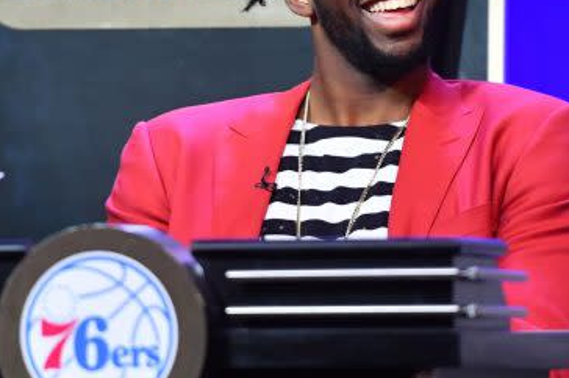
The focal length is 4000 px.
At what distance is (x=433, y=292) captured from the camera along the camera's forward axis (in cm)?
301

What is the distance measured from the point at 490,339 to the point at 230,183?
1.67m

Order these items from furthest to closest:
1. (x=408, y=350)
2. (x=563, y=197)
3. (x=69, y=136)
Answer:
(x=69, y=136), (x=563, y=197), (x=408, y=350)

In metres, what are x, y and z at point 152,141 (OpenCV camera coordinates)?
(-0.16, -0.06, 4.96)

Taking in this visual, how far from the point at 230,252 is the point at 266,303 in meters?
0.05

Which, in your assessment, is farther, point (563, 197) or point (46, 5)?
point (46, 5)

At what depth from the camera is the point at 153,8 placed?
586 cm

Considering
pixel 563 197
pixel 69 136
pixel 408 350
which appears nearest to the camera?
pixel 408 350

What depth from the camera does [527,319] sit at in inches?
158

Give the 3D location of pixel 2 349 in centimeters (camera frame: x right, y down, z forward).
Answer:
(-22, 12, 306)

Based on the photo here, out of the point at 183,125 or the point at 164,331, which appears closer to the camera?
the point at 164,331

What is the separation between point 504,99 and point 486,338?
1.63m

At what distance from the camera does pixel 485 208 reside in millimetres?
4474

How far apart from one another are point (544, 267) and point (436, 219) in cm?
28

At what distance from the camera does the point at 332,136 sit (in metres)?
4.87

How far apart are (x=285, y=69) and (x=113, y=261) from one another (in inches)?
108

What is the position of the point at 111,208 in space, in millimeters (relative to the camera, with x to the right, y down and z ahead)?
(-213, 24, 4935)

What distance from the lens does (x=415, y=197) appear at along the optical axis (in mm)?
4549

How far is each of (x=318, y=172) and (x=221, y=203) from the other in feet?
0.47

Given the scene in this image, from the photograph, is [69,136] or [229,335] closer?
[229,335]

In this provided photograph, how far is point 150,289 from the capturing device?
2.99 m

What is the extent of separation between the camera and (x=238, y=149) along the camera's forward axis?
4.82 metres

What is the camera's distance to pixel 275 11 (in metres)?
5.77
